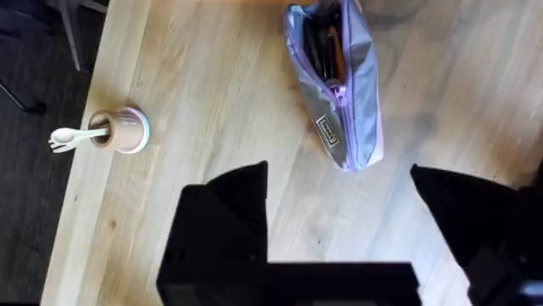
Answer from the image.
Query: Can you measure the spot at (310, 124) to the bag at (348, 85)?
A. 4.5 inches
B. 2.8 inches
Result: A
Query: Camera distance of the bag at (348, 85)?
A. 7.5 inches
B. 4.0 inches
C. 13.9 inches
Result: C
Query: i need the depth for the spot at (294, 35)
A. 4.1 inches
B. 2.2 inches
C. 7.8 inches
D. 14.8 inches
Result: D
